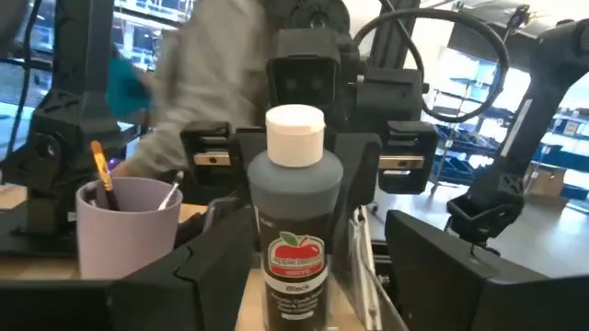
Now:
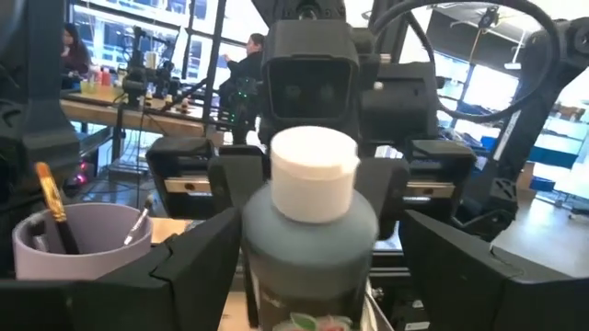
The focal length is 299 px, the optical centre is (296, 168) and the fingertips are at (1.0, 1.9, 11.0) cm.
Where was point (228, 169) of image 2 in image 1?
[243, 143]
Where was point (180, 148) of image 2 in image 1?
[206, 128]
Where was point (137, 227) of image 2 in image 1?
[169, 196]
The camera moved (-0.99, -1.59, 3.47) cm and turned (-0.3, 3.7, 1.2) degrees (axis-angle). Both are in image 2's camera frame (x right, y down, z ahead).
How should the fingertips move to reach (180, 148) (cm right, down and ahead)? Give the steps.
Same point in image 1: (206, 128)
Lens distortion: small
With the camera's turn undone = (206, 128) rotated by (0.3, -3.7, -1.2) degrees = (184, 128)
Shift in y = 128 − 148 = -20 px
Pixels from centre = 128 − 168 = -40 px
Depth = (focal length × move down − pixels from centre × move ahead) ÷ shift = (299 × (-1.59) − (-40) × 3.47) ÷ (-20) = (-475.41 − (-138.8)) ÷ (-20) = -336.61 ÷ (-20) = 16.8 cm
Right of the camera = (x − centre x) × depth ÷ focal length = (180 − 296) × 16.8 ÷ 299 = -6.5 cm
Down from the camera = (y − centre y) × depth ÷ focal length = (148 − 168) × 16.8 ÷ 299 = -1.1 cm
From the fingertips = (right, down, depth) − fingertips = (-6.5, -1.1, 16.8) − (1.0, 1.9, 11.0) = (-7.5, -3.0, 5.8) cm
Would the fingertips close on that exact spot? no
